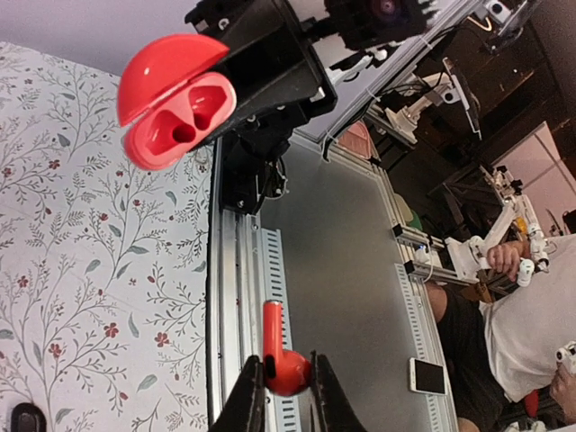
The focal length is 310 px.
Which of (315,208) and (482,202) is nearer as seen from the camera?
(315,208)

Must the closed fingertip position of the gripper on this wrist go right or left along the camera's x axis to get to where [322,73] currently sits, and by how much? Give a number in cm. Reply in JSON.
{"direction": "right", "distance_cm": 2.2}

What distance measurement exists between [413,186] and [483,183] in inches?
32.47

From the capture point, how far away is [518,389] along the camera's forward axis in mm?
668

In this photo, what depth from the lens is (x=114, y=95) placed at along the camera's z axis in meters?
0.488

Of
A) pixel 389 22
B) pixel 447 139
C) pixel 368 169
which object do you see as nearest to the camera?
pixel 389 22

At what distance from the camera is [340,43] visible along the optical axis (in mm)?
165

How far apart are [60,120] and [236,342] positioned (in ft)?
1.449

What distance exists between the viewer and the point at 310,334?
45.9cm

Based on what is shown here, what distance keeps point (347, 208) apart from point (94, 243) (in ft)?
1.783

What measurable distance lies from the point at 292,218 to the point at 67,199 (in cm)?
39.3

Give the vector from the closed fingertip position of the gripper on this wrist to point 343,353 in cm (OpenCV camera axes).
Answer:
(9.7, 18.6, 37.9)

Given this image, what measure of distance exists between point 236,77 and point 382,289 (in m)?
0.571

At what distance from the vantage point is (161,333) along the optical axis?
33.4 cm

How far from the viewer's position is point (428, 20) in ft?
0.346

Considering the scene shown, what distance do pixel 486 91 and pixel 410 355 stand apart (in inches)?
176.84

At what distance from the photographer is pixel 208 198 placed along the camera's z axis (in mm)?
493

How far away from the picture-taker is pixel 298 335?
446mm

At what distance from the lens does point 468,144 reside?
4.118 meters

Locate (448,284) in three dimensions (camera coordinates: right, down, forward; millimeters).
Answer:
(508, 227, 845)

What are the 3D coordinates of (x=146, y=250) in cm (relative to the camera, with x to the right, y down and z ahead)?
(-18.6, 5.2, 38.2)

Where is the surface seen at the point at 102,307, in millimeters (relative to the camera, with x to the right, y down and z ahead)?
(-216, 113, 307)

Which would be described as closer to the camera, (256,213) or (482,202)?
(256,213)

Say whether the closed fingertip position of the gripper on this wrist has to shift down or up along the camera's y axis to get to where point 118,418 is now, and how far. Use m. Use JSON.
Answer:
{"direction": "down", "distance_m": 0.172}

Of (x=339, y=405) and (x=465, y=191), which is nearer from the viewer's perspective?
(x=339, y=405)

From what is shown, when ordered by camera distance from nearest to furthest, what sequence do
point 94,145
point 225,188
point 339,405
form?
point 339,405 < point 94,145 < point 225,188

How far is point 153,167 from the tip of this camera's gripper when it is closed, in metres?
0.082
